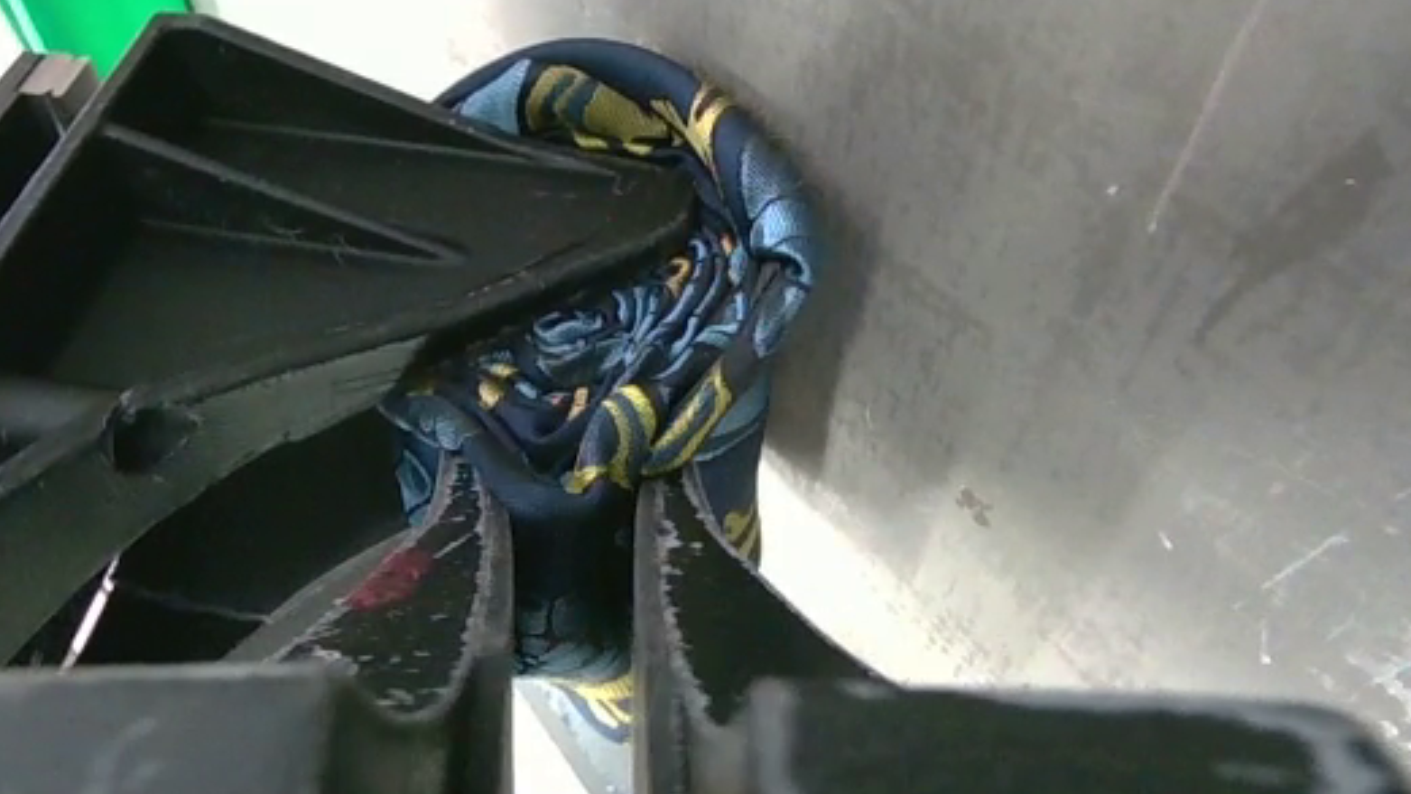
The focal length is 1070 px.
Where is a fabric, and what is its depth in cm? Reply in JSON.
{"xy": [632, 383], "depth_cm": 13.3}
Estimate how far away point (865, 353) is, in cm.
14.6
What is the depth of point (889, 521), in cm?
16.1
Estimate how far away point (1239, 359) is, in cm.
9.7
